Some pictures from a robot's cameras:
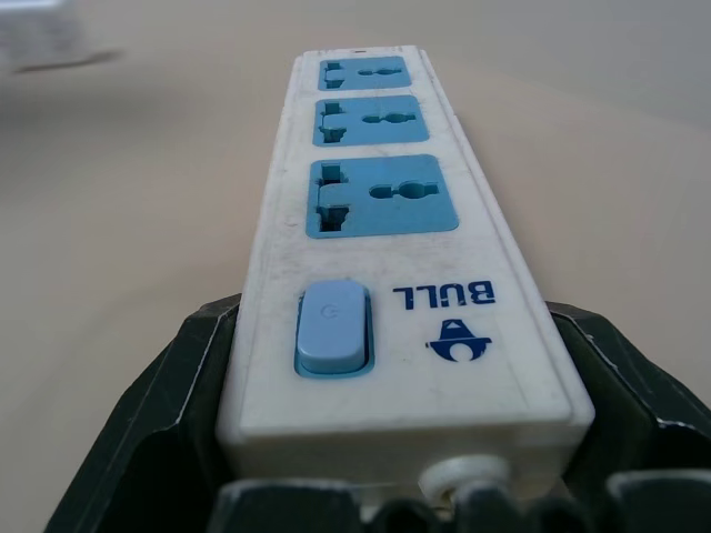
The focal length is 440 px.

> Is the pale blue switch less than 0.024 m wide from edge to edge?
Yes.
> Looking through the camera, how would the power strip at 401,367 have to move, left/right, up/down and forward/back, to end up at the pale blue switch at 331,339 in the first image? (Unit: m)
left: 0.011, up: 0.004, forward: 0.001
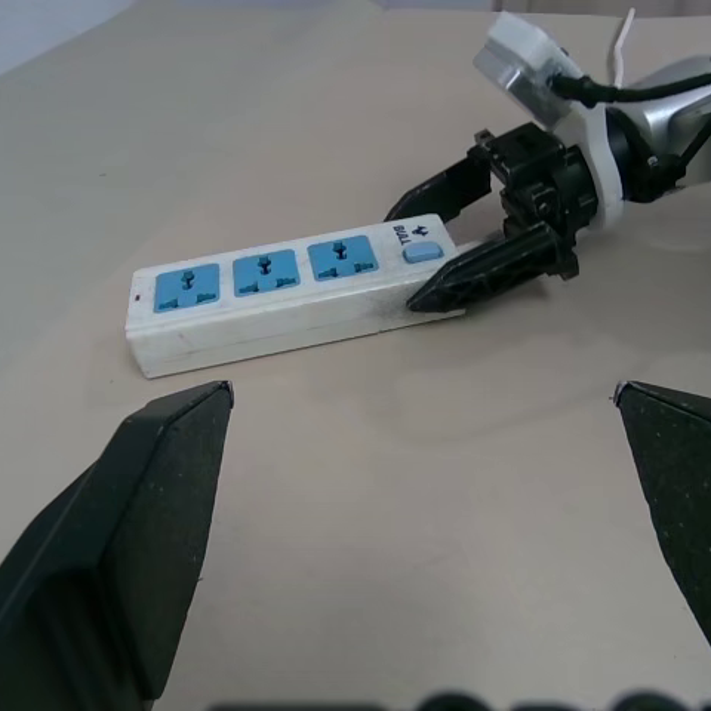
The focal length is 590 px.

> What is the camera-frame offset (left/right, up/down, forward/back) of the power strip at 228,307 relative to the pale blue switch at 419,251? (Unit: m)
left: 0.096, down: 0.031, back: 0.015
